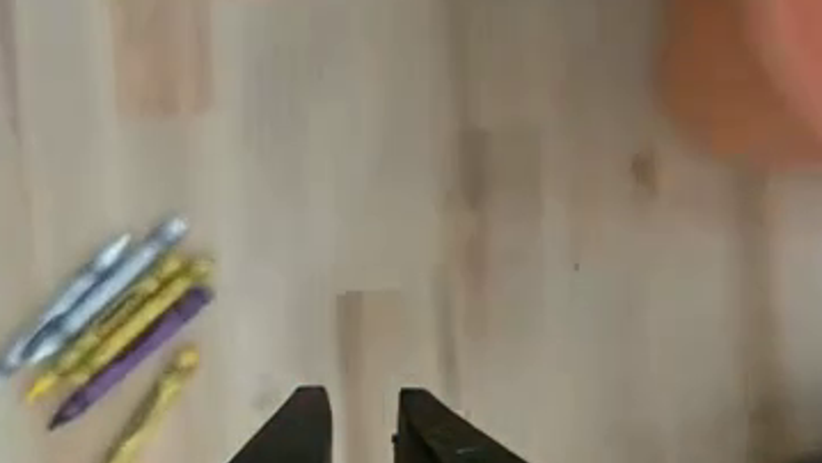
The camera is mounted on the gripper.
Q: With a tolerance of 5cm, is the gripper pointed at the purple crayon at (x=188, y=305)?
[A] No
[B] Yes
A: [A]
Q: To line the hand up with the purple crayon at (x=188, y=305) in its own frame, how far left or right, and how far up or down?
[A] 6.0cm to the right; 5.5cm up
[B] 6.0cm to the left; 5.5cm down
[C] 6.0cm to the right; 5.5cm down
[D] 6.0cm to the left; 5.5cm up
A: [B]
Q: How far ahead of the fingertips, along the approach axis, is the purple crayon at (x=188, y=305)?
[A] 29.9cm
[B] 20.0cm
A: [B]
